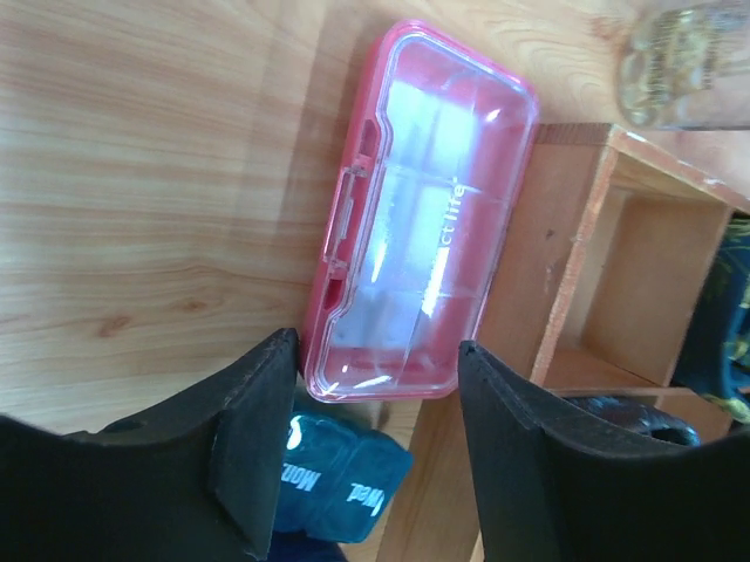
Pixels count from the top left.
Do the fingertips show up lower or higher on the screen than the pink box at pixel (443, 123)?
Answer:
The fingertips are lower in the 2D image.
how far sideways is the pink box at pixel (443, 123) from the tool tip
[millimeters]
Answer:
To line the gripper up with the pink box at pixel (443, 123), it needs to move 19 mm right.
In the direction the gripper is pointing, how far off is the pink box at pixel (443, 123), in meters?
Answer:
The remaining forward travel before the fingers are even with the pink box at pixel (443, 123) is 0.053 m.
